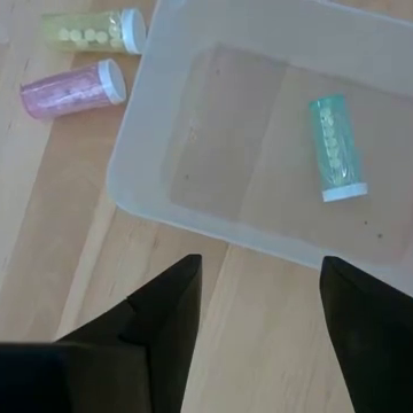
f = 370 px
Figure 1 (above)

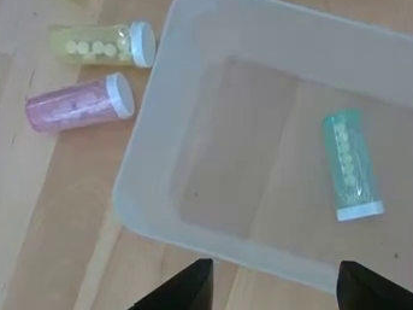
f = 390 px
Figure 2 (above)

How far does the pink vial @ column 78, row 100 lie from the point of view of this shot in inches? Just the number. 9.4
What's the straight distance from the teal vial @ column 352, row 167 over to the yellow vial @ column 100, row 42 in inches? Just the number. 6.9
